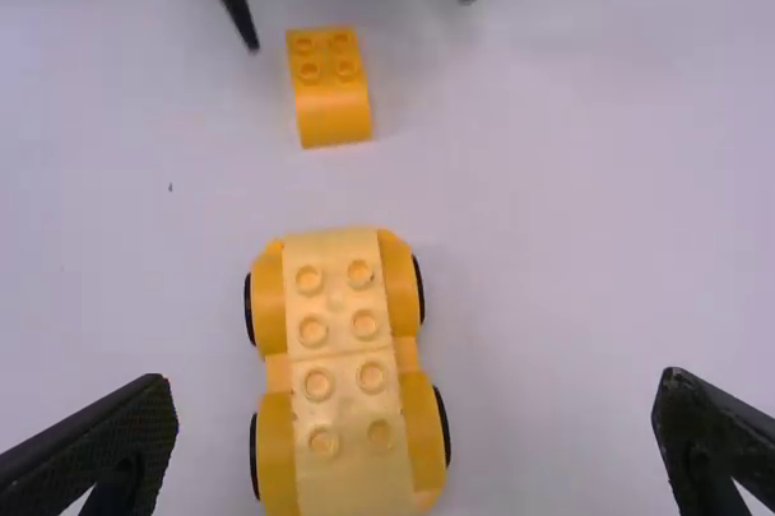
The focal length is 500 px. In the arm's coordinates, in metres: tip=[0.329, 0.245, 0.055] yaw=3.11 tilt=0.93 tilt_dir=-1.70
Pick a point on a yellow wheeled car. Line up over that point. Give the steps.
Yellow wheeled car: pixel (343, 377)
Spot straight below the gripper: (391, 423)
Offset right in the image: about -0.014 m
Offset up in the image: about 0.013 m
Image right, in the arm's axes = (cos(yaw), sin(yaw)) = (cos(3.11), sin(3.11)) = (-1.000, 0.032)
Image up, in the arm's axes = (-sin(yaw), cos(yaw)) = (-0.032, -1.000)
Move = offset right * image right + offset up * image up = -0.014 * (-1.000, 0.032) + 0.013 * (-0.032, -1.000) = (0.014, -0.013) m
New position = tip + move = (0.329, 0.245) + (0.014, -0.013) = (0.343, 0.232) m
Length of the move = sqrt(0.014^2 + (-0.013)^2) = 0.019 m
Lined up before moving (within 0.02 m)? 0.019 < 0.02, so yes
